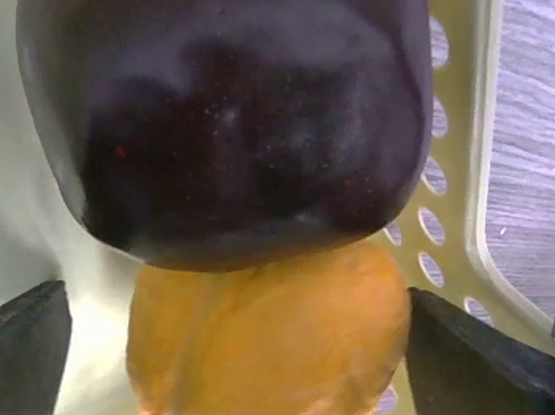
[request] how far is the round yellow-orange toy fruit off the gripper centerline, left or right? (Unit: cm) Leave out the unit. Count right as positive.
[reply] 0.6
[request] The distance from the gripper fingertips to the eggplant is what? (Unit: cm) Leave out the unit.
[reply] 8.4
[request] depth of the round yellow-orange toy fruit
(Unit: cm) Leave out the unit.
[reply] 10.9
